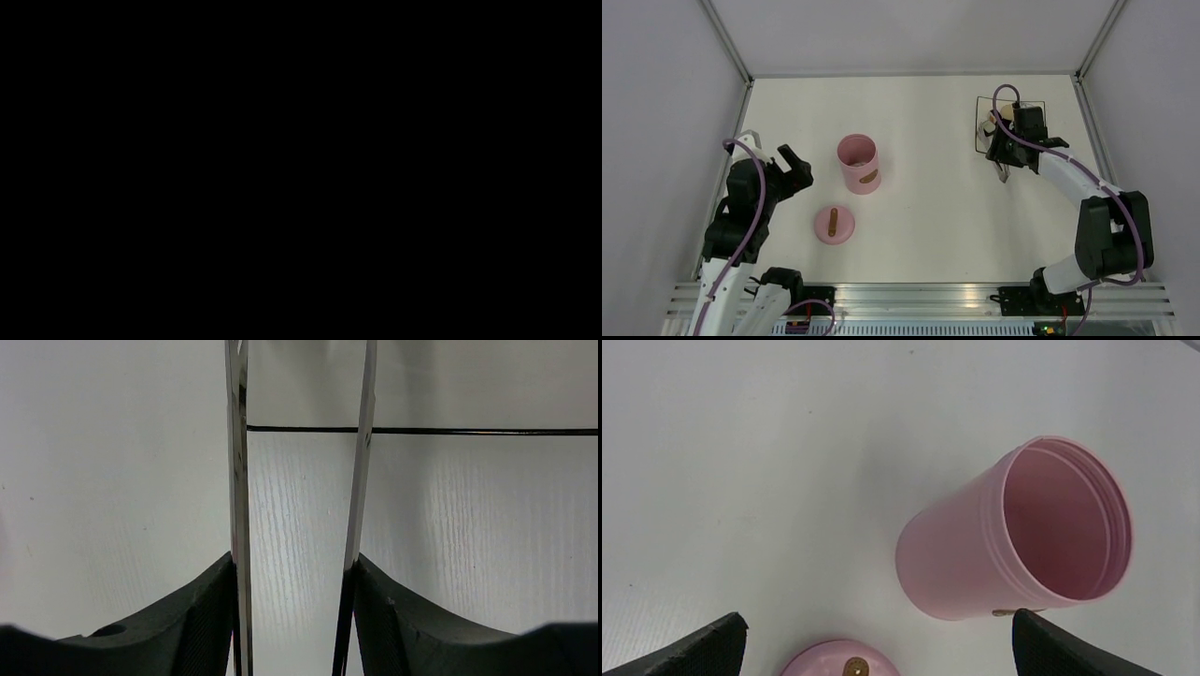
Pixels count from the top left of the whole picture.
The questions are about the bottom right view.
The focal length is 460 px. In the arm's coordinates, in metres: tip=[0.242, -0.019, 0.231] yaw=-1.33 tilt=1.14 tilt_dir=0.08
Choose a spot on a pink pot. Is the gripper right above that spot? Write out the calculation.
Pink pot: pixel (1024, 532)
Going straight down, the gripper lands at: (781, 649)
Error right in the image ≈ 0.191 m
Error up in the image ≈ 0.096 m
Image right, in the arm's axes = (cos(yaw), sin(yaw)) = (cos(-1.33), sin(-1.33)) = (0.238, -0.971)
Image up, in the arm's axes = (-sin(yaw), cos(yaw)) = (0.971, 0.238)
Move = error right × image right + error up × image up = 0.191 × (0.238, -0.971) + 0.096 × (0.971, 0.238) = (0.139, -0.163) m
New position = tip + move = (0.242, -0.019) + (0.139, -0.163) = (0.381, -0.182) m
Distance to move = √(0.139² + (-0.163)²) = 0.214 m
Lined up (within 0.02 m)? 0.214 ≥ 0.02, so no
